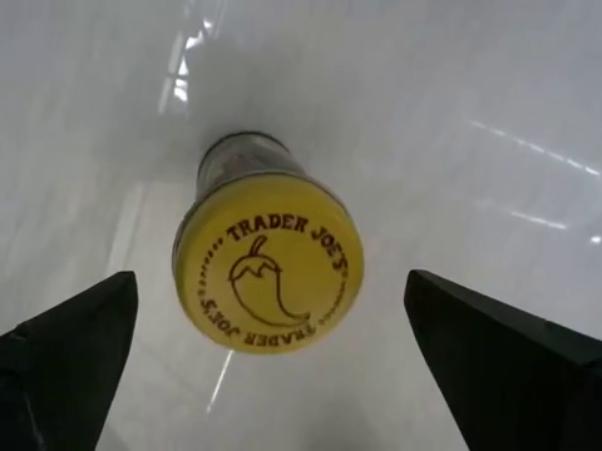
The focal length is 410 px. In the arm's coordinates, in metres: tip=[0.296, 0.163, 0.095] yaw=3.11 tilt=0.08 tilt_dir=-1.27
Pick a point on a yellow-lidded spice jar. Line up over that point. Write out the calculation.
Yellow-lidded spice jar: at (267, 278)
Spot straight below the gripper: (282, 293)
Offset right in the picture ~ -0.004 m
Offset up in the picture ~ 0.009 m
Picture right, in the arm's axes = (cos(yaw), sin(yaw)) = (cos(3.11), sin(3.11)) = (-1.000, 0.032)
Picture up, in the arm's axes = (-sin(yaw), cos(yaw)) = (-0.032, -1.000)
Move = offset right * picture right + offset up * picture up = -0.004 * (-1.000, 0.032) + 0.009 * (-0.032, -1.000) = (0.004, -0.009) m
New position = tip + move = (0.296, 0.163) + (0.004, -0.009) = (0.300, 0.154) m
Distance to move = sqrt(0.004**2 + (-0.009)**2) = 0.010 m
Already lined up (within 0.02 m)? 0.010 < 0.02, so yes
